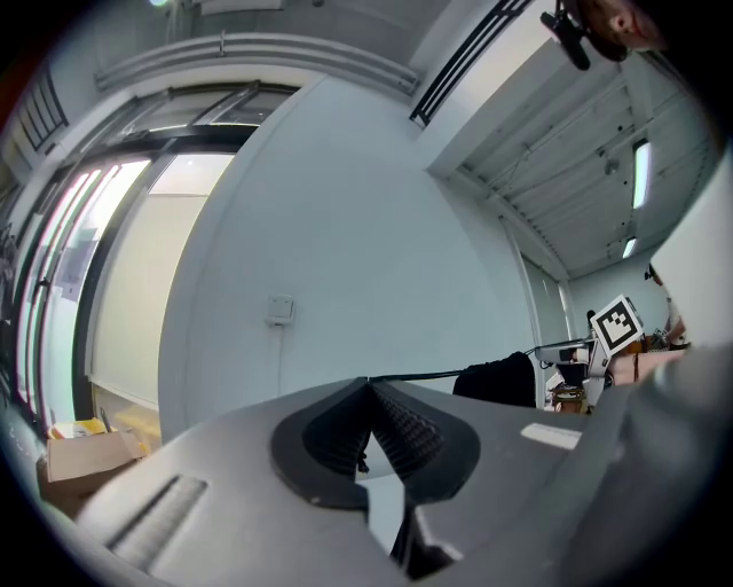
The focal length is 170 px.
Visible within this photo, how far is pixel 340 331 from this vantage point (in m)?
0.565

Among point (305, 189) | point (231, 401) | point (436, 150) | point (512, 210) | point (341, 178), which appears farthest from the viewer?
point (512, 210)

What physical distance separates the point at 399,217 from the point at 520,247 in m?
2.471

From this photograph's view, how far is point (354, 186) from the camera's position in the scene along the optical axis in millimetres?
800

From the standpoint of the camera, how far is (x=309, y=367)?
0.495 meters

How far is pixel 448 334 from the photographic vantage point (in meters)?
0.744

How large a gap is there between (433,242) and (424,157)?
91.0 cm

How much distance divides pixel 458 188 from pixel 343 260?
1.421 m

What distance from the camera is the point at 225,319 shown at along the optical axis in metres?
0.436

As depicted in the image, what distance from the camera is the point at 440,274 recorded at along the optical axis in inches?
32.99

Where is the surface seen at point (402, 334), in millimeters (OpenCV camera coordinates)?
(143, 163, 651)

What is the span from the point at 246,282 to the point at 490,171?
221.0 cm

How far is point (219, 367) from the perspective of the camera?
390 millimetres

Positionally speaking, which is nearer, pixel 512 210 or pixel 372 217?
pixel 372 217

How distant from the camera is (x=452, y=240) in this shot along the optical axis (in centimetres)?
98.6

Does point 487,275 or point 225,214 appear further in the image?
point 487,275

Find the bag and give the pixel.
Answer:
[498, 378]

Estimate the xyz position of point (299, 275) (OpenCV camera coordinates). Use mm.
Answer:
(-228, -57, 569)
